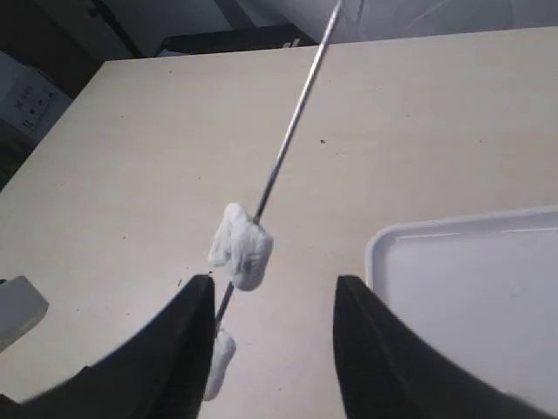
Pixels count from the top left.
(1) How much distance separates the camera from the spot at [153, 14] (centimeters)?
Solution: 141.6 centimeters
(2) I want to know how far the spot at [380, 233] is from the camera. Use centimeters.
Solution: 41.9 centimeters
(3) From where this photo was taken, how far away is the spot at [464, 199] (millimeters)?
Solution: 412 millimeters
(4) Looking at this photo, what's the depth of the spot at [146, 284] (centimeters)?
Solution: 53.3 centimeters
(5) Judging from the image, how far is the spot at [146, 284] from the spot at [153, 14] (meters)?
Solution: 1.149 meters
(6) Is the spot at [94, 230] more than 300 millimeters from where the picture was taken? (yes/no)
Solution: Yes
